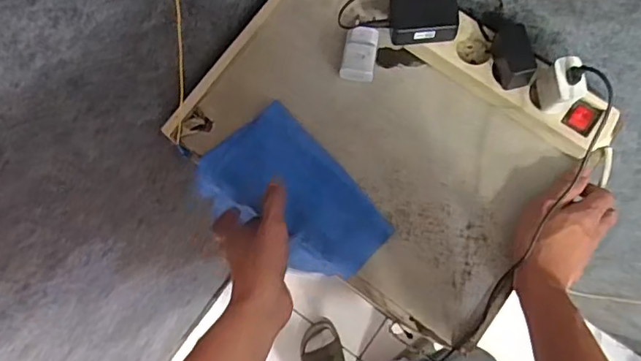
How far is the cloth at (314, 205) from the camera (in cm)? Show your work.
Opposite edges: (228, 137), (356, 272)
True size ≈ 19.8 cm
Size in the image = √((356 - 228)² + (272 - 137)²) = 186 px
Focal length ≈ 530 px
Depth = focal length × true size / size in the image = 530 × 19.8 / 186 = 56.4 cm
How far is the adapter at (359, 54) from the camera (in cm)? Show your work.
Opposite edges: (363, 26), (355, 81)
True size ≈ 6.0 cm
Size in the image = √((363 - 355)² + (81 - 26)²) = 56 px
Depth = focal length × true size / size in the image = 530 × 6.0 / 56 = 56.8 cm
